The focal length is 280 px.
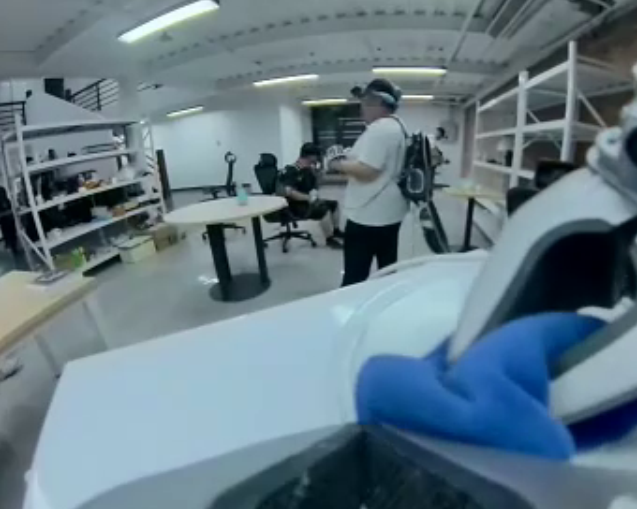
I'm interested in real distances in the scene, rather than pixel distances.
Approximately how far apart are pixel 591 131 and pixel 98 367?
2.571 metres

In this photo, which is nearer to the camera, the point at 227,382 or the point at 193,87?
the point at 227,382

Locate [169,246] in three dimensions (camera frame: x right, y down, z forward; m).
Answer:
(-2.197, -0.153, 3.960)

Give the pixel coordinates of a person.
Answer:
(377, 195)

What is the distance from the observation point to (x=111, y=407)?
0.445 ft

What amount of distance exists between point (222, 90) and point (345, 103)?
94.86 inches

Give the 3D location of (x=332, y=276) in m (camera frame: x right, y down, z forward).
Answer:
(0.133, 0.204, 2.658)

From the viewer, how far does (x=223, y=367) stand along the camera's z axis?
0.168m

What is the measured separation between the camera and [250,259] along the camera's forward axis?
10.452ft

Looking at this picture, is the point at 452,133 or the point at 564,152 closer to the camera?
the point at 564,152

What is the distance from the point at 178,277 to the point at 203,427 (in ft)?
10.149

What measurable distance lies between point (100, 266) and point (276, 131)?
379.1 cm

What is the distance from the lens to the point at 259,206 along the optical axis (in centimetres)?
217.0

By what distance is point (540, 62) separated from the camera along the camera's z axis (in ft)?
8.794

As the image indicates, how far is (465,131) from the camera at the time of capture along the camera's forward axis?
14.840 feet

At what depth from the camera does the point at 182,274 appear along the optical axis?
2.967 meters

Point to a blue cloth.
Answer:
(488,390)

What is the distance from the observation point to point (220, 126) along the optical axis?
5392 mm

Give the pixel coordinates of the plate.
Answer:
(396, 294)

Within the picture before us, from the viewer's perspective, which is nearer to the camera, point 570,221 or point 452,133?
point 570,221
